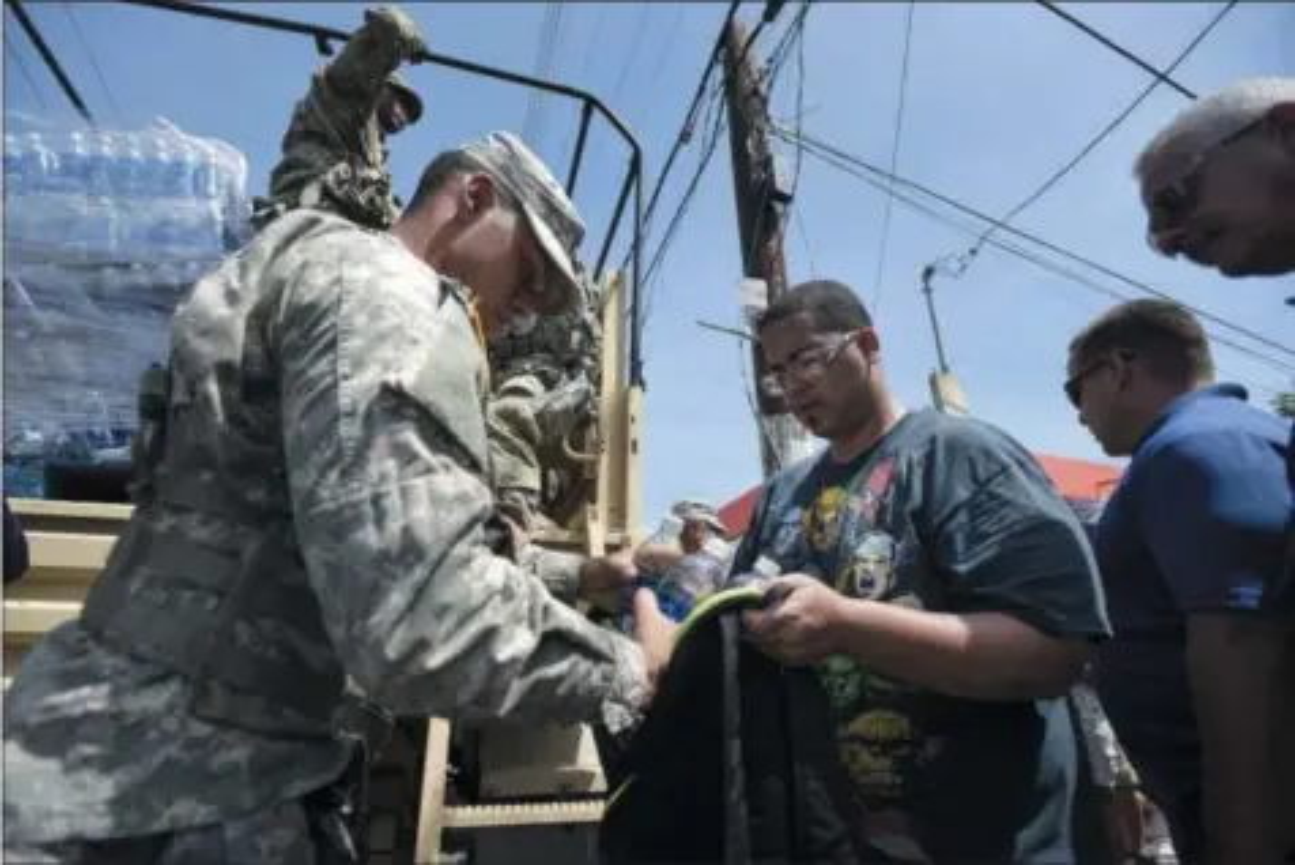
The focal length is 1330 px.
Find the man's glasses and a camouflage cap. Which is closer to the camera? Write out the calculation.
Man's glasses: at (806, 365), depth ≈ 169.8 cm
Camouflage cap: at (537, 213), depth ≈ 145.0 cm
Comparison: 145.0 < 169.8
Closer to the camera: camouflage cap
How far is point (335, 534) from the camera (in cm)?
116.0
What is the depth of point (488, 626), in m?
1.17
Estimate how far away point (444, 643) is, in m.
1.15
